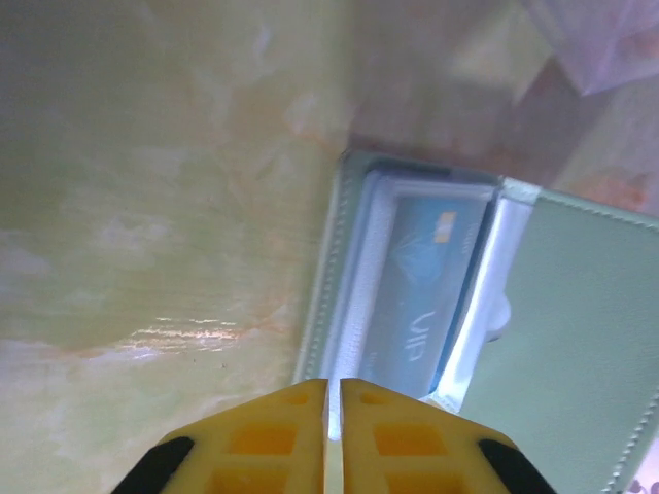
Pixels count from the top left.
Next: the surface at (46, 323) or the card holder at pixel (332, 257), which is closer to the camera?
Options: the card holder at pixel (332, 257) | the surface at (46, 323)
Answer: the surface at (46, 323)
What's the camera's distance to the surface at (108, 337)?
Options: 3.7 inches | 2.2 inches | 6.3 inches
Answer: 3.7 inches
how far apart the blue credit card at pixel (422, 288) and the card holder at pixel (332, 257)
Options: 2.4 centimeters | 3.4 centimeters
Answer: 3.4 centimeters
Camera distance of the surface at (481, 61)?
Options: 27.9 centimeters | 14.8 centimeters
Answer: 14.8 centimeters
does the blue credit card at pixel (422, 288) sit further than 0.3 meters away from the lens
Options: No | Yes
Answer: No
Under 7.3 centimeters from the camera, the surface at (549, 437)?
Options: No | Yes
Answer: No
